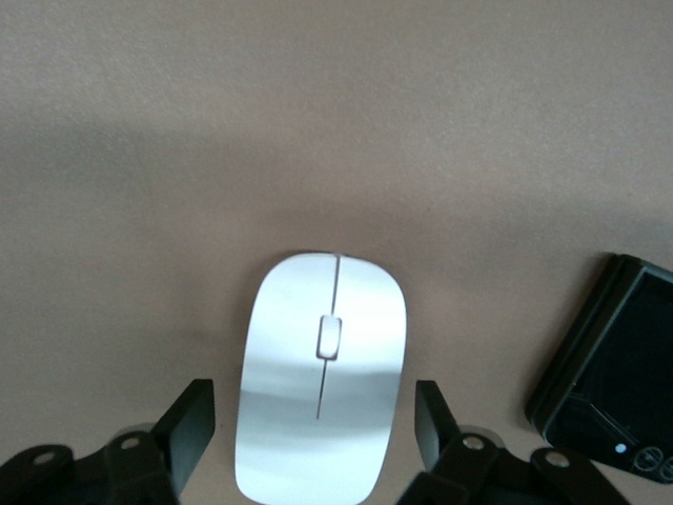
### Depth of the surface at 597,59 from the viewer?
0.142 m

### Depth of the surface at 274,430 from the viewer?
0.142 m

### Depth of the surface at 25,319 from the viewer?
0.153 m

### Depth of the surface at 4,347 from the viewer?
0.155 m

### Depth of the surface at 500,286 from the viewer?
0.161 m

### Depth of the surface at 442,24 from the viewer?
0.137 m

